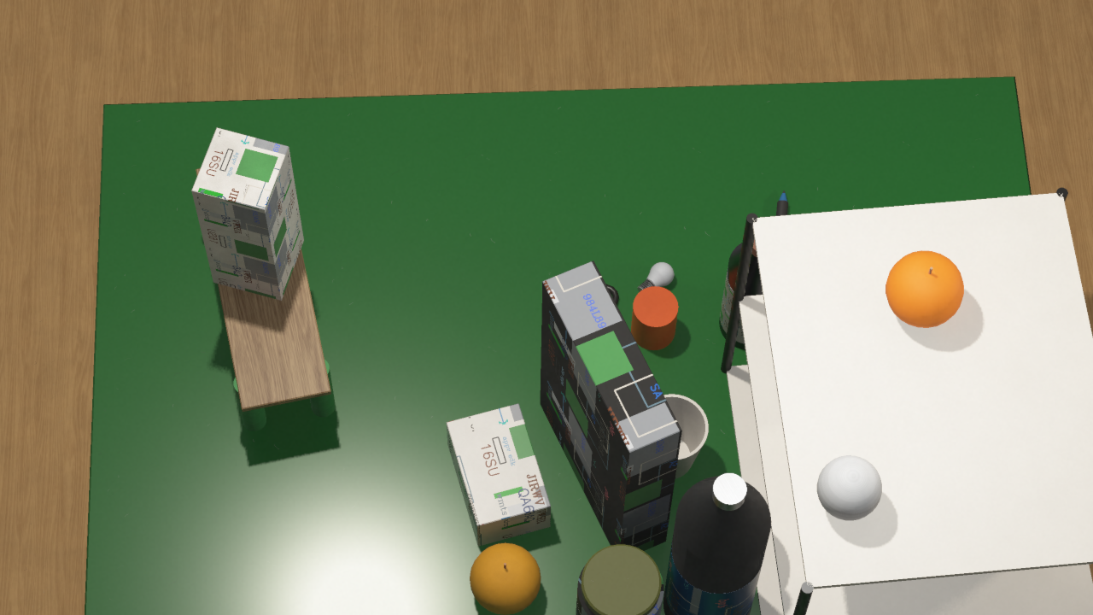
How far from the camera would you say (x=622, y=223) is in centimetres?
278.5

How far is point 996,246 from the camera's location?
7.863 ft

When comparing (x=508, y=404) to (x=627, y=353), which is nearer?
(x=627, y=353)

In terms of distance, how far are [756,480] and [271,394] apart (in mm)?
501

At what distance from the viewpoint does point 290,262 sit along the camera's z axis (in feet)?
8.63

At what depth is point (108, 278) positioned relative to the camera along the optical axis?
2.75 meters

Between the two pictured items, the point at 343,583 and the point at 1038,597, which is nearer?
the point at 1038,597

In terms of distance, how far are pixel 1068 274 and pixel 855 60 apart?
1248mm

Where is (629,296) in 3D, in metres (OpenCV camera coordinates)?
(0.088, -0.011, 2.747)

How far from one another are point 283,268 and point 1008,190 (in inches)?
31.30

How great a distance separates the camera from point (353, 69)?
3577 millimetres

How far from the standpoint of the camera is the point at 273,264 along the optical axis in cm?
256.1

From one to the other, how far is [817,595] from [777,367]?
0.23m

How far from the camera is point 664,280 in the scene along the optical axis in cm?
273.4

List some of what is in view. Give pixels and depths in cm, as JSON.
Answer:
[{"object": "bottle", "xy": [716, 548], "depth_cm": 236.0}, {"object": "bulb", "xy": [658, 276], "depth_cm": 273.2}]

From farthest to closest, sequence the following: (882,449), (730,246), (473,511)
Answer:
(730,246), (473,511), (882,449)

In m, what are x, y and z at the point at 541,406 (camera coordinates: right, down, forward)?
(-0.005, 0.102, 2.686)

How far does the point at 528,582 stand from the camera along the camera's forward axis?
100.34 inches
